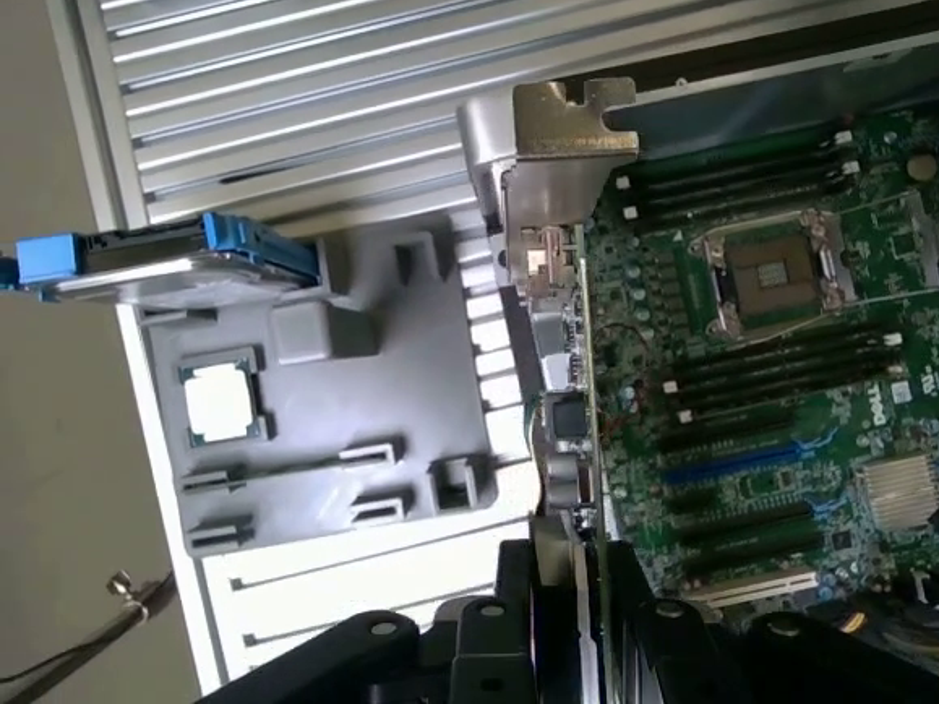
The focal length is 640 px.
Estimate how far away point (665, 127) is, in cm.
35.0
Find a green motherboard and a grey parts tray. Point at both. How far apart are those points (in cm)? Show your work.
Green motherboard: at (805, 375), depth: about 42.0 cm
Grey parts tray: at (347, 407), depth: about 44.1 cm
Difference across the image: about 30.8 cm
Depth difference = 44.1 - 42.0 = 2.1 cm
Straight-line distance = sqrt(difference across the image^2 + depth difference^2) = sqrt(30.8^2 + 2.1^2) = 30.9 cm
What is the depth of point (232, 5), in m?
0.46
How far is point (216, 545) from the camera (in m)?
0.41
